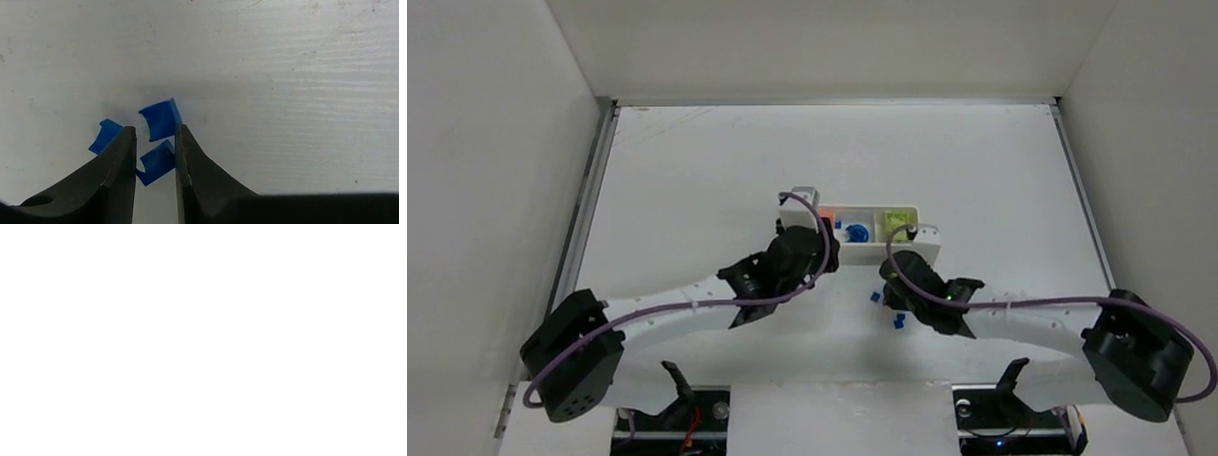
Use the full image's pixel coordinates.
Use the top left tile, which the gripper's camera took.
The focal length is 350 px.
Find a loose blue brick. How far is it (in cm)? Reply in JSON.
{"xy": [154, 161], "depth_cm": 16.5}
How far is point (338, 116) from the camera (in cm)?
15.1
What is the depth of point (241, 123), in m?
0.161
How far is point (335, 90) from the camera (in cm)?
15.0
